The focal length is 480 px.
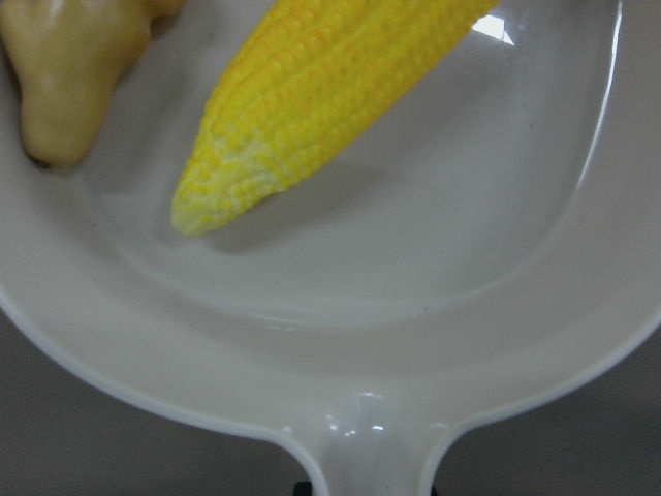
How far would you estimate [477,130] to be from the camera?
184 mm

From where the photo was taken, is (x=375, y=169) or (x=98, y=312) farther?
(x=375, y=169)

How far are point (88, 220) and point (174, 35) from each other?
7.1 centimetres

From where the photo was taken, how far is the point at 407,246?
0.19 m

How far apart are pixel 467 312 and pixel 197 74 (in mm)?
130

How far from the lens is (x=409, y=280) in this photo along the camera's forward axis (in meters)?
0.19

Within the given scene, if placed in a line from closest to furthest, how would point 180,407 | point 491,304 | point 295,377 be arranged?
point 180,407, point 295,377, point 491,304

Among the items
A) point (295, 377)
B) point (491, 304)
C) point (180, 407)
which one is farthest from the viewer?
point (491, 304)

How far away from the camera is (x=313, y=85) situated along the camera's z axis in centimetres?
14.8

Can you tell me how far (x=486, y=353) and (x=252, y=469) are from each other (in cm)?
10.3

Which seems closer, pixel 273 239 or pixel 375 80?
pixel 375 80

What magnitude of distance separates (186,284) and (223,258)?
0.02 m

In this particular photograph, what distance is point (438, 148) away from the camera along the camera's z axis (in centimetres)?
18.2

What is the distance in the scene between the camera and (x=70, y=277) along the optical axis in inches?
5.77

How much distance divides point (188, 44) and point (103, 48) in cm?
3.1

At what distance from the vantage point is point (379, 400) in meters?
0.14

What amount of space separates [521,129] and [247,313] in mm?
126

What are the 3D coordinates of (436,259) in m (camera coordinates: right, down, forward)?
(0.041, 0.004, 0.187)

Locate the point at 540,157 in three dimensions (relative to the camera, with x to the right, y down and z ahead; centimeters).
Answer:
(8.2, -3.7, 18.9)

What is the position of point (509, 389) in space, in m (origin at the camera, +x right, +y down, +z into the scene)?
(0.053, 0.041, 0.142)

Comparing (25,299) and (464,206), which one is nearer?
(25,299)

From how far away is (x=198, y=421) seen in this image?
0.13 metres

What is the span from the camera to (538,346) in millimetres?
155
